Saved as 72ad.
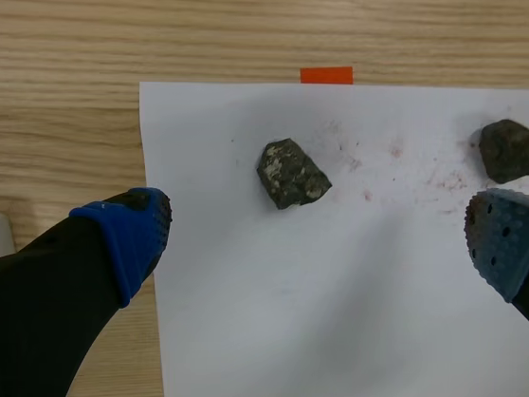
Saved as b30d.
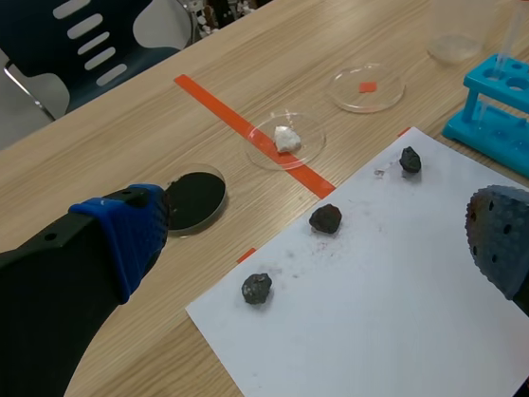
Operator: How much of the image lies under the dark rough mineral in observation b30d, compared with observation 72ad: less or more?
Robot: less
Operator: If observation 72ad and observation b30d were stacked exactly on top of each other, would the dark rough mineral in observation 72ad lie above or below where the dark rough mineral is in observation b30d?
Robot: above
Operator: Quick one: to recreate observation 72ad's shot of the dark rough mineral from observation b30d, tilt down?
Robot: yes
